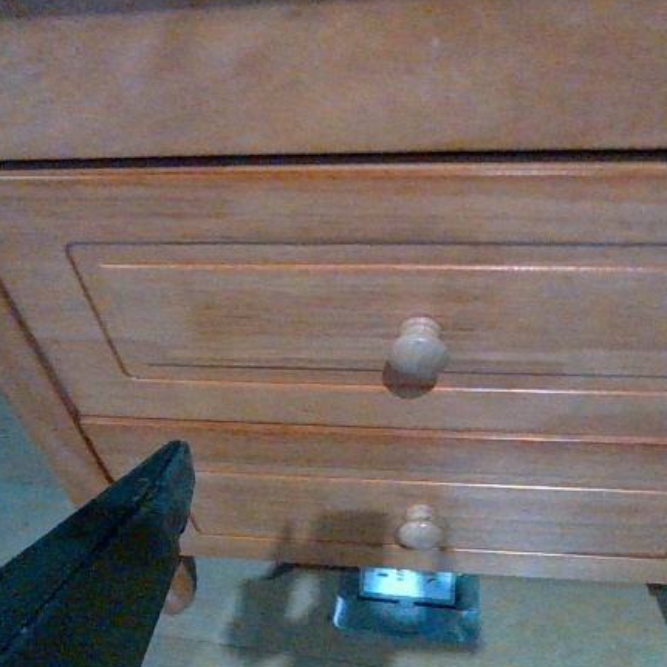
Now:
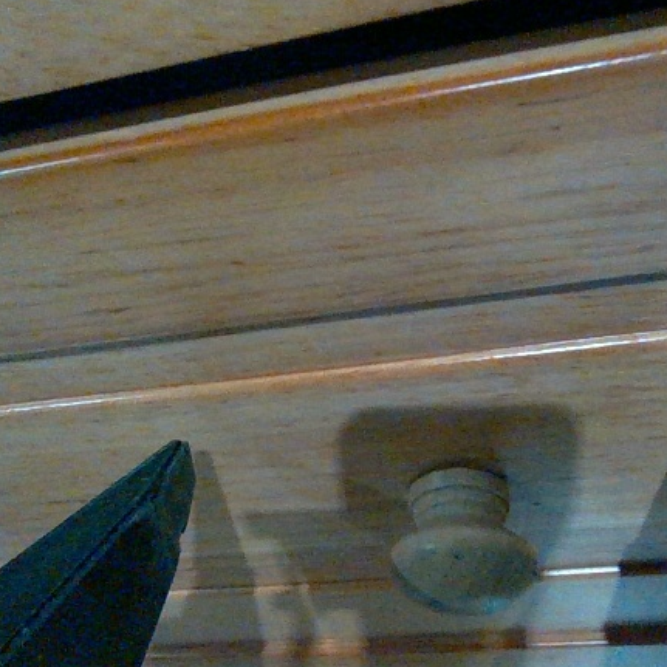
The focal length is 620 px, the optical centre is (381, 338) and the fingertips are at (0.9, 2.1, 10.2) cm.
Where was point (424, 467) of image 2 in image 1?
[408, 315]
